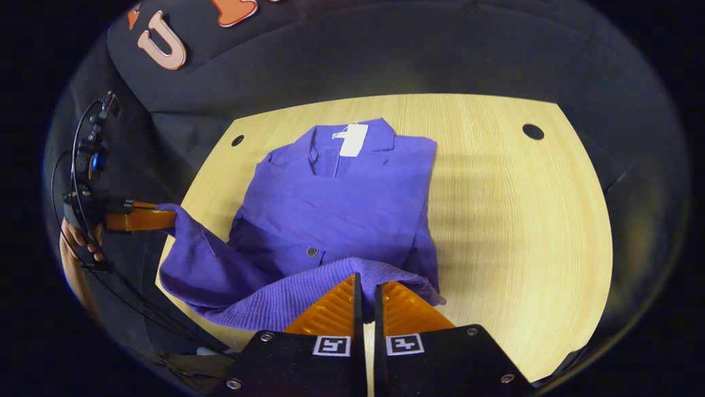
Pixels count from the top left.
Seen from the camera, the point at column 262, row 78 lies at a depth of 48.3 centimeters.
The camera is separated from the point at column 242, row 59 by 39.8 centimeters.
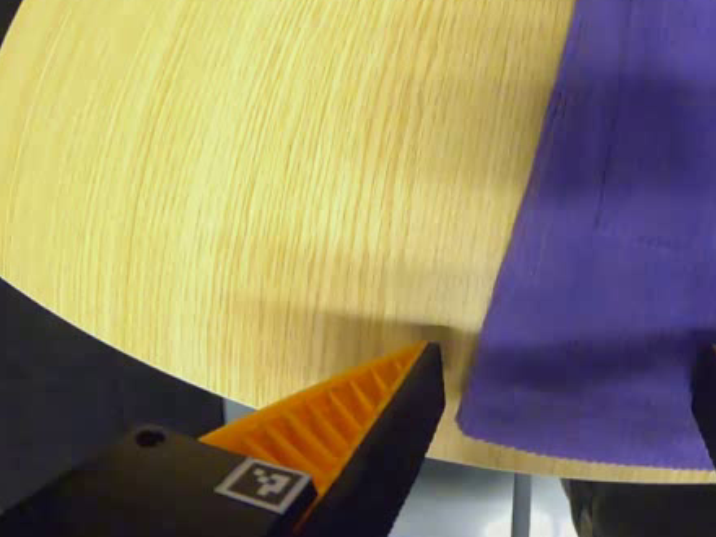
Seen from the camera, the point at column 248, row 428 lies at a depth of 12.2 centimeters.
The camera is separated from the point at column 300, row 111 by 18.7 centimeters.
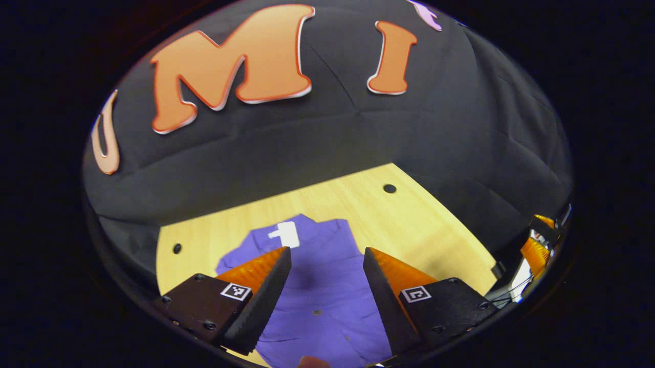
Seen from the camera, the point at column 286, row 109 lies at a depth of 33.6 centimeters.
The camera is separated from the point at column 403, row 281 by 8.4 centimeters.
